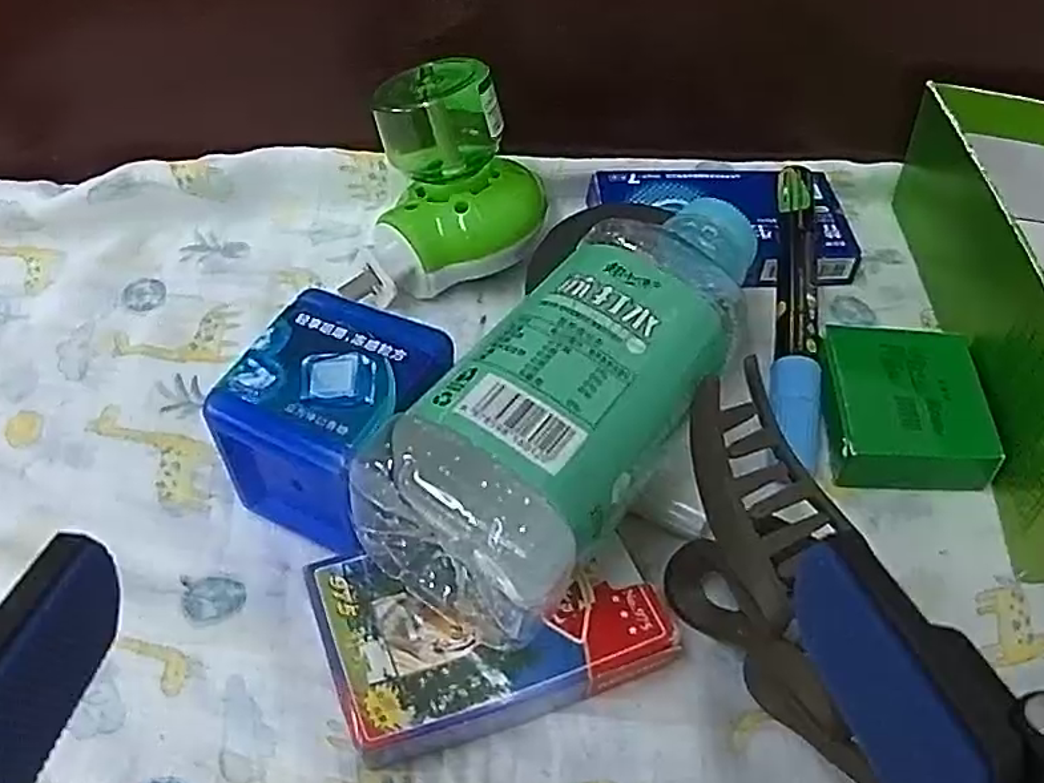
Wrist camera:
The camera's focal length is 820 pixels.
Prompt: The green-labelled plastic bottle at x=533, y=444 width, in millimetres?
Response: Around 51 mm.

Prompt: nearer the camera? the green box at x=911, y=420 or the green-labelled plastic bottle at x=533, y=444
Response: The green-labelled plastic bottle.

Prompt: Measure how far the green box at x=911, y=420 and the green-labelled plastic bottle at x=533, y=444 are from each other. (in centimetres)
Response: Around 14.8 cm.

